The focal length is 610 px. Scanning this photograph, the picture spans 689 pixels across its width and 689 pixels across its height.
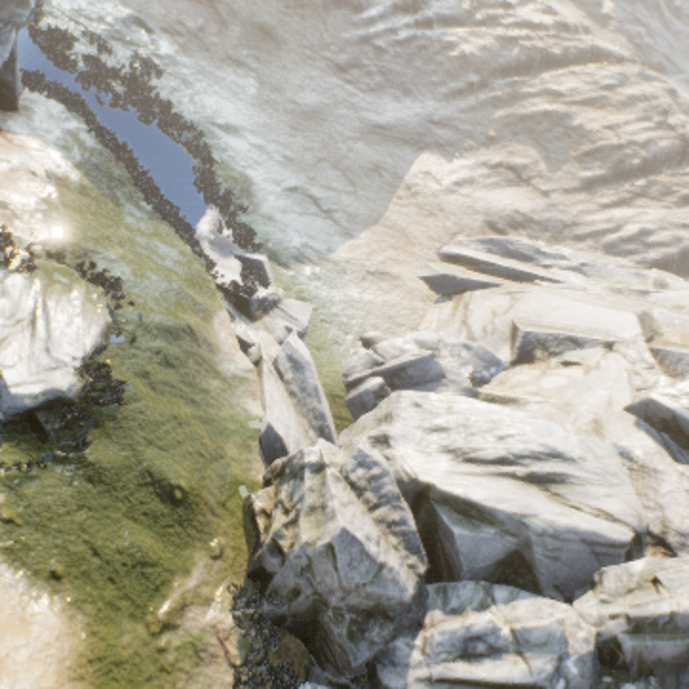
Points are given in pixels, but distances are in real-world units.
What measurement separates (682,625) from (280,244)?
15.7 metres

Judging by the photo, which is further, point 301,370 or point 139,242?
point 301,370

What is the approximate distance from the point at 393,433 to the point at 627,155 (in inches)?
1175

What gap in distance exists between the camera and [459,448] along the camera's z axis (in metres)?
14.5

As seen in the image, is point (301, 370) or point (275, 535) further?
point (301, 370)

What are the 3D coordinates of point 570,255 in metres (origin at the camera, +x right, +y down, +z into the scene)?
(10.56, -4.28, 29.63)

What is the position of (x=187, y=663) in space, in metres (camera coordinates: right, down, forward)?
(-2.47, 4.91, 9.58)

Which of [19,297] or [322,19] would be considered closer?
[19,297]

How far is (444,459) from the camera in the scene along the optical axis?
561 inches

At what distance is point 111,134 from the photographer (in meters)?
19.1

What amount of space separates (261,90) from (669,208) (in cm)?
2334

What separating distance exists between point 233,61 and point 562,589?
25.0 m

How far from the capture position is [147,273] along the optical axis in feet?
47.7

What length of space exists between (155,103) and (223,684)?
19.3 meters

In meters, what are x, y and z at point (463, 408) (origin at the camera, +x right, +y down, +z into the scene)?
(2.99, 1.60, 16.10)

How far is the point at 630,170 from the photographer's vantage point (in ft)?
120

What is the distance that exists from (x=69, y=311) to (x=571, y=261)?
23.1 metres

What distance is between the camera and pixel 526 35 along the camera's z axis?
129 ft

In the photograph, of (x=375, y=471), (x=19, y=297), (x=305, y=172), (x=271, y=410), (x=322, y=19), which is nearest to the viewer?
(x=19, y=297)

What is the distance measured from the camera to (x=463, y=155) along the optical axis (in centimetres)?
3237

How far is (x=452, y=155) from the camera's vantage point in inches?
1261

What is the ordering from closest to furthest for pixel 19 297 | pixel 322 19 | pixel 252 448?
1. pixel 19 297
2. pixel 252 448
3. pixel 322 19

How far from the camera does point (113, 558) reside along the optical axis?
9.47 m
